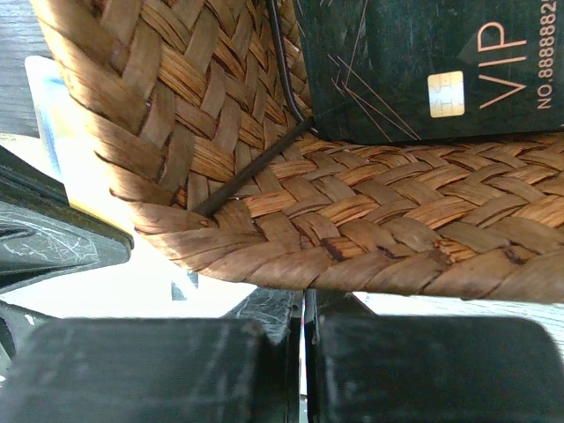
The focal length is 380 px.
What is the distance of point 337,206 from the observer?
76 millimetres

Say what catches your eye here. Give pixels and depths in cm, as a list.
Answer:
- brown woven divided basket (378,229): 6.4 cm
- dark VIP credit card (431,62): 9.2 cm

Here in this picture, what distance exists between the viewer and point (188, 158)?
0.078 metres

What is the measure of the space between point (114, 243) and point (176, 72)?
103 millimetres

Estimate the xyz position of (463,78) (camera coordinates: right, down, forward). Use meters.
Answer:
(0.045, -0.033, 0.091)

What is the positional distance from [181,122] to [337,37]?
0.052 meters

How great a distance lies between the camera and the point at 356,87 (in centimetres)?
10.6

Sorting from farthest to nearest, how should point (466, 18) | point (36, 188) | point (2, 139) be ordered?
1. point (2, 139)
2. point (36, 188)
3. point (466, 18)

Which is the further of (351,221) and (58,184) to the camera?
(58,184)

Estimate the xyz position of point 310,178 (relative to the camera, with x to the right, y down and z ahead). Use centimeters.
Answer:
(0.7, -0.8, 9.1)

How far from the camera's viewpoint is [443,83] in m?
0.093

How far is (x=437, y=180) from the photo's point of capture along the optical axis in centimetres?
8.0

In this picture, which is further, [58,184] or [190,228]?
[58,184]

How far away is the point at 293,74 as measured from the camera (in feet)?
0.404

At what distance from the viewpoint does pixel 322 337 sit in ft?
0.133

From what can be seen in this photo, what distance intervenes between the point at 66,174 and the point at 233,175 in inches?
3.31

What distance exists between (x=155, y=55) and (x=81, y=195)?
9.6 cm

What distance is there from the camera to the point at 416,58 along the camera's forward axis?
9.4 cm
